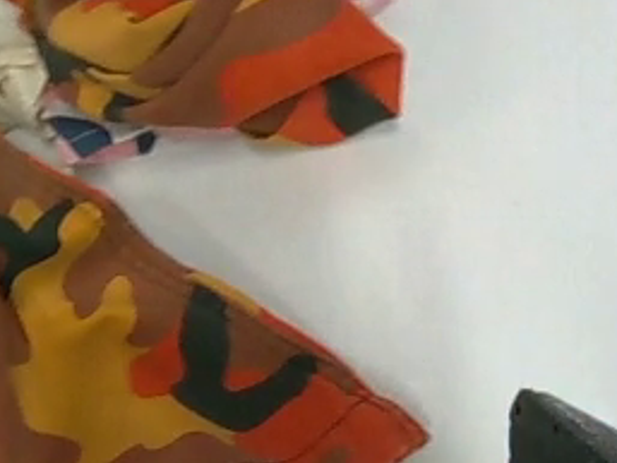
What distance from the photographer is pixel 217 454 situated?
0.978 ft

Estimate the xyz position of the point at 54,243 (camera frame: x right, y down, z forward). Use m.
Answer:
(-0.111, 0.005, 0.402)

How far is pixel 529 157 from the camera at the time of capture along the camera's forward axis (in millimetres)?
369

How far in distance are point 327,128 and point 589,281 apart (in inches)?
4.56

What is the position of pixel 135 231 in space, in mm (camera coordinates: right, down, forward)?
(-71, 0, 384)

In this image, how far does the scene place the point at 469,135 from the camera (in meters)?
0.380

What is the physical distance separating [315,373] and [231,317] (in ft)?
0.139

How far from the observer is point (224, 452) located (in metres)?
0.300

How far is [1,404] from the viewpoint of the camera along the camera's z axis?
0.346 m

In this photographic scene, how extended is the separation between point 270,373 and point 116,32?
13.4 centimetres

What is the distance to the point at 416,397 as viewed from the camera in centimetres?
34.2

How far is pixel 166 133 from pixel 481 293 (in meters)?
0.156

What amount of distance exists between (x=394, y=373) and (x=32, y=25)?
0.656 ft

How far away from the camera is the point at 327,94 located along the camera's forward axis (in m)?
0.367

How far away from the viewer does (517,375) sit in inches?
13.25

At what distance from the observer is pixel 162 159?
41.2cm

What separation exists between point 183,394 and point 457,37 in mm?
185

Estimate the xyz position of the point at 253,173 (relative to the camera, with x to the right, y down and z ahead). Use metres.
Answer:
(-0.024, -0.023, 0.398)
